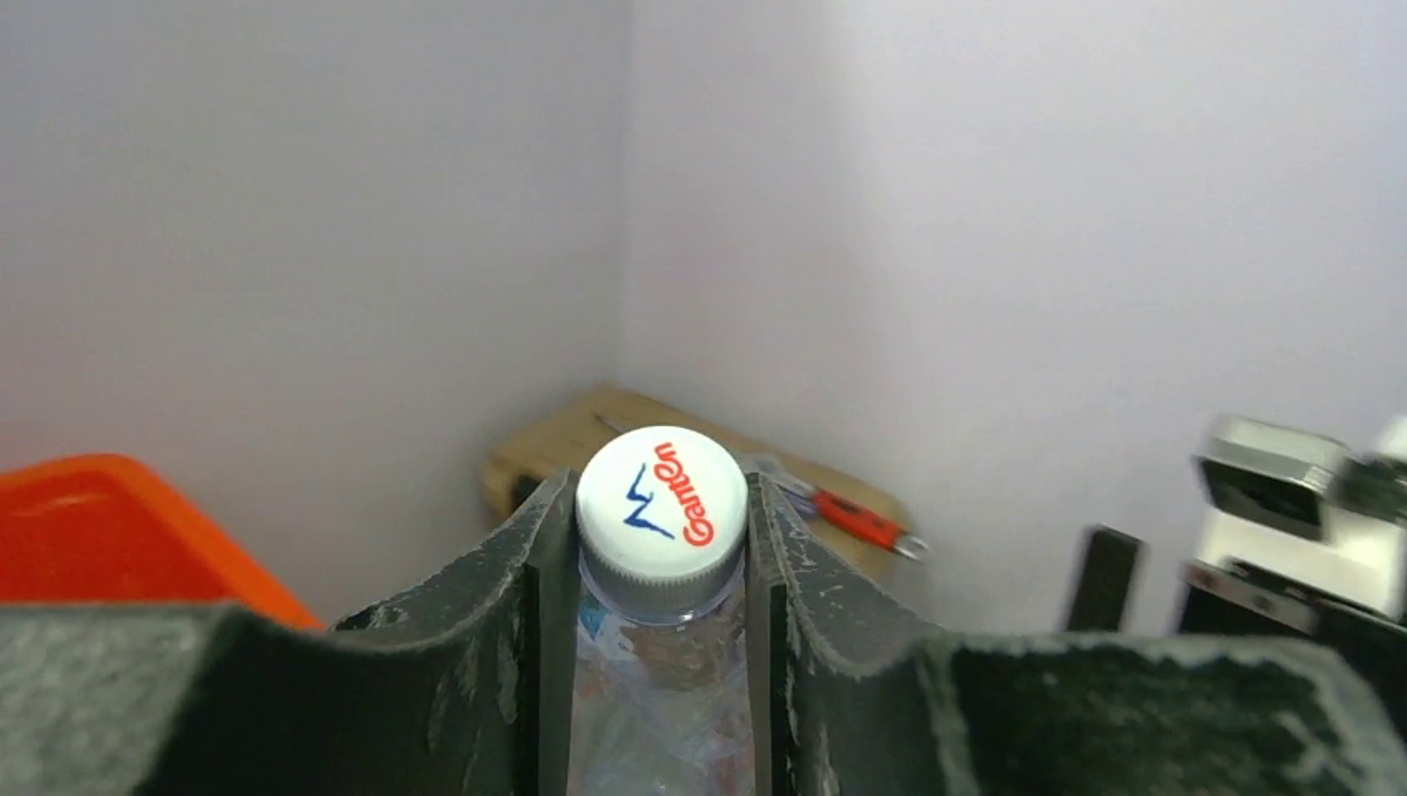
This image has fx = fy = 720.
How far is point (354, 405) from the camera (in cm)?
68.2
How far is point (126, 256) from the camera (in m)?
0.492
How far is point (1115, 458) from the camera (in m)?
0.685
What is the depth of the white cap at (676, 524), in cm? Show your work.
Physical span ~ 2.7 cm
Opposite edges: (579, 524), (745, 524)
Span in pixels = 745 - 579 = 166 px
Distance from the camera = focal length * physical span / span in pixels = 720 * 2.7 / 166 = 11.7 cm
